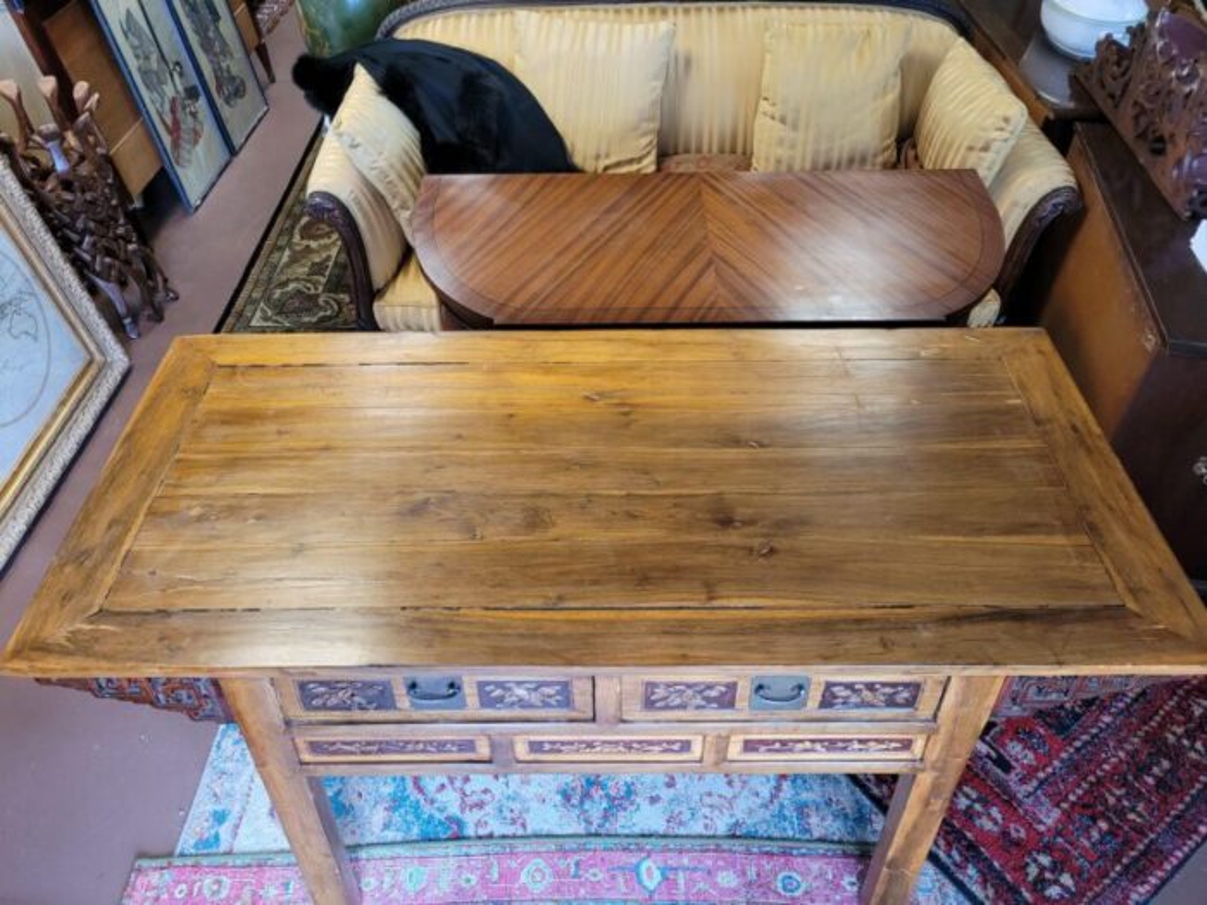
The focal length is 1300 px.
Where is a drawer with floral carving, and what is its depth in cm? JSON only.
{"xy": [776, 697], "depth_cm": 173.8}
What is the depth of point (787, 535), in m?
1.77
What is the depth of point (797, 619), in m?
1.68
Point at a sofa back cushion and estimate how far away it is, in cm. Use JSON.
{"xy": [380, 145], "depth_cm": 260.2}
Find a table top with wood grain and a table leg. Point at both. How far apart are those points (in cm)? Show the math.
Table top with wood grain: at (709, 249), depth ~ 238.1 cm
Table leg: at (928, 790), depth ~ 185.7 cm
Offset across the image ~ 89.4 cm
Depth offset = 238.1 - 185.7 = 52.4 cm
Distance = sqrt(offset across the image**2 + depth offset**2) = sqrt(89.4**2 + 52.4**2) = 103.6 cm
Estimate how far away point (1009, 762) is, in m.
2.27
